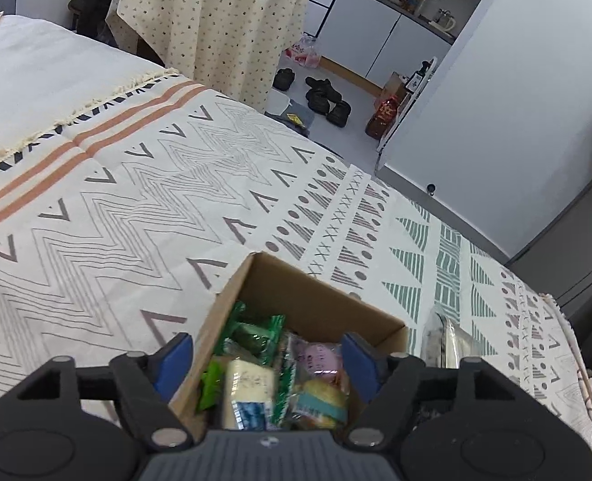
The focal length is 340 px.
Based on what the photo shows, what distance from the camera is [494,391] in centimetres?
7.5

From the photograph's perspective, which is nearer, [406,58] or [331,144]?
[331,144]

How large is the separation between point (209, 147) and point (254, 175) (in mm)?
88

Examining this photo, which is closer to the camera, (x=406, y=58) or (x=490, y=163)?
(x=490, y=163)

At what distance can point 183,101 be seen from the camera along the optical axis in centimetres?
56.4

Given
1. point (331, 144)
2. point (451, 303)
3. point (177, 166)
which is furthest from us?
point (331, 144)

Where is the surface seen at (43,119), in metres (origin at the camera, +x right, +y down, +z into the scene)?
(-0.391, -0.199, 0.393)

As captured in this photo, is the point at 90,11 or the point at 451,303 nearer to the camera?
the point at 451,303

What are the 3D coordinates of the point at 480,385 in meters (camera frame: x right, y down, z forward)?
(0.055, 0.041, 0.080)

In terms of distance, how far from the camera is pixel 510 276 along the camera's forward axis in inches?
24.90

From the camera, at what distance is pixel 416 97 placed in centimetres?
149.3

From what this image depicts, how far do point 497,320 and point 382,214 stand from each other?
29.2 cm

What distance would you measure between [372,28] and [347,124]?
1025mm

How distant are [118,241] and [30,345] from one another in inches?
5.89

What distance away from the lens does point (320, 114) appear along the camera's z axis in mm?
1810

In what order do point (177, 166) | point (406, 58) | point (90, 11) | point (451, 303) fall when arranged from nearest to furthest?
point (177, 166), point (451, 303), point (90, 11), point (406, 58)

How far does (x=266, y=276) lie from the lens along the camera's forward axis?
0.916 ft

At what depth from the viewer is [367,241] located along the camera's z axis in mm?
509

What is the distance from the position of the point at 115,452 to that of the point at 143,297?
10.93 inches

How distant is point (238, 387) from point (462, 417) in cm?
19.7

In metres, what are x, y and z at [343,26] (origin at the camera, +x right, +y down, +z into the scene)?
(0.401, -1.655, 2.203)

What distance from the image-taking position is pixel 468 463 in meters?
0.047

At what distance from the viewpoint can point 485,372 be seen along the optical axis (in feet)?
0.268
